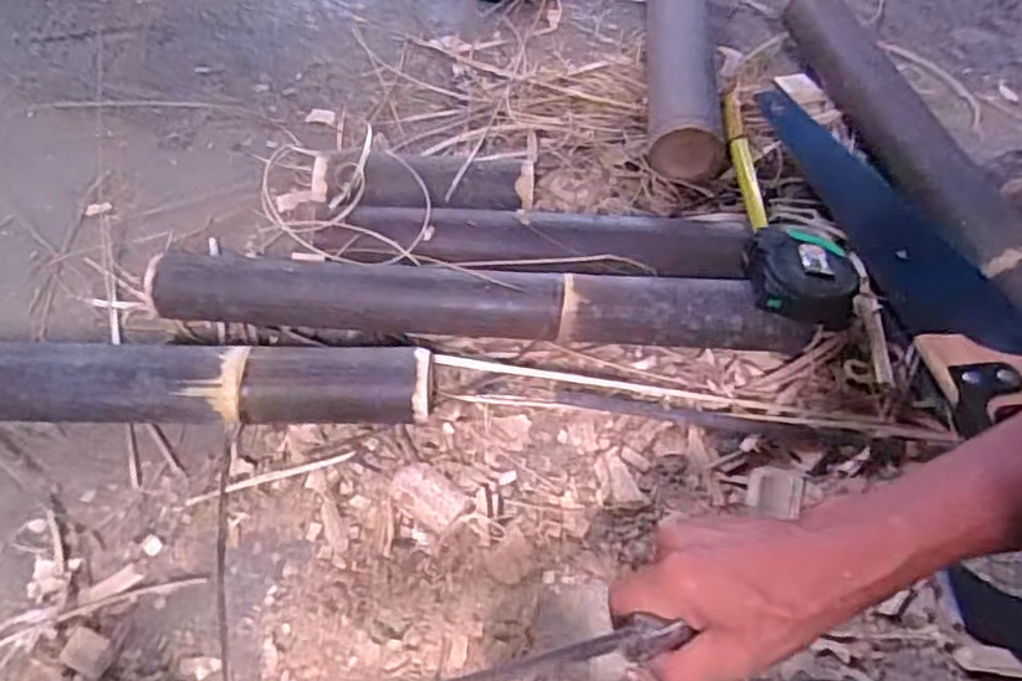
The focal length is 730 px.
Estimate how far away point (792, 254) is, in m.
0.65
